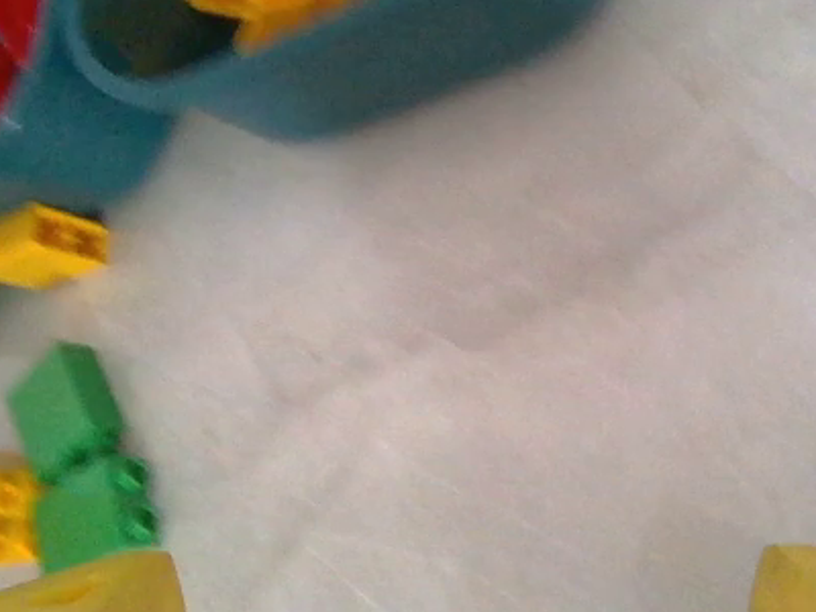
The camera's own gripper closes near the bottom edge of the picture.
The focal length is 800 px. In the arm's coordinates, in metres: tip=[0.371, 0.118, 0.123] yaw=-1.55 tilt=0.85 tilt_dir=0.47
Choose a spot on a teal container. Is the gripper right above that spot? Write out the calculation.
Teal container: at (449, 25)
Where the gripper would land: (669, 553)
Gap right in the picture: about -0.031 m
Gap up in the picture: about 0.123 m
Picture right, in the arm's axes = (cos(yaw), sin(yaw)) = (cos(-1.55), sin(-1.55)) = (0.021, -1.000)
Picture up, in the arm's axes = (-sin(yaw), cos(yaw)) = (1.000, 0.021)
Move = gap right * picture right + gap up * picture up = -0.031 * (0.021, -1.000) + 0.123 * (1.000, 0.021) = (0.122, 0.034) m
Goal = tip + move = (0.371, 0.118) + (0.122, 0.034) = (0.493, 0.152) m
Distance to move = sqrt(0.122^2 + 0.034^2) = 0.127 m
Lined up (within 0.02 m)? 0.127 >= 0.02, so no
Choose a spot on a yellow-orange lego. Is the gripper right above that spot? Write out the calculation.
Yellow-orange lego: at (41, 245)
Where the gripper would land: (669, 553)
Gap right in the picture: about -0.198 m
Gap up in the picture: about 0.100 m
Picture right, in the arm's axes = (cos(yaw), sin(yaw)) = (cos(-1.55), sin(-1.55)) = (0.021, -1.000)
Picture up, in the arm's axes = (-sin(yaw), cos(yaw)) = (1.000, 0.021)
Move = gap right * picture right + gap up * picture up = -0.198 * (0.021, -1.000) + 0.100 * (1.000, 0.021) = (0.096, 0.200) m
Goal = tip + move = (0.371, 0.118) + (0.096, 0.200) = (0.467, 0.318) m
Distance to move = sqrt(0.096^2 + 0.200^2) = 0.222 m
Lined up (within 0.02 m)? 0.222 >= 0.02, so no
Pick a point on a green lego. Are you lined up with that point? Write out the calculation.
Green lego: at (96, 515)
Where the gripper would land: (669, 553)
Gap right in the picture: about -0.174 m
Gap up in the picture: about 0.011 m
Picture right, in the arm's axes = (cos(yaw), sin(yaw)) = (cos(-1.55), sin(-1.55)) = (0.021, -1.000)
Picture up, in the arm's axes = (-sin(yaw), cos(yaw)) = (1.000, 0.021)
Move = gap right * picture right + gap up * picture up = -0.174 * (0.021, -1.000) + 0.011 * (1.000, 0.021) = (0.007, 0.174) m
Goal = tip + move = (0.371, 0.118) + (0.007, 0.174) = (0.378, 0.292) m
Distance to move = sqrt(0.007^2 + 0.174^2) = 0.174 m
Lined up (within 0.02 m)? 0.174 >= 0.02, so no
